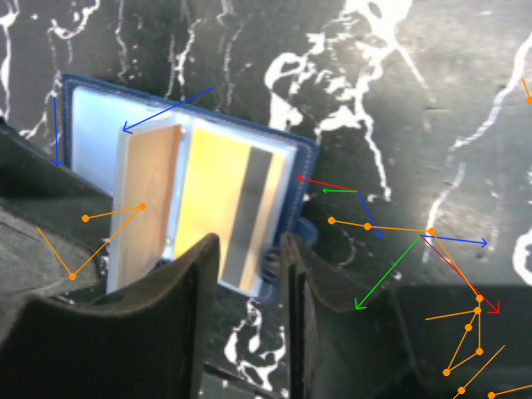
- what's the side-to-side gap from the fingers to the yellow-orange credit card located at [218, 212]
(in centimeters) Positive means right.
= -1.9
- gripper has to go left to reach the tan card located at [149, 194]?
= yes
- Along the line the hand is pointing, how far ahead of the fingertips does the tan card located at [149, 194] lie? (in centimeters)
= 2.6
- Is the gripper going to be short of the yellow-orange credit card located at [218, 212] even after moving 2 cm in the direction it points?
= yes
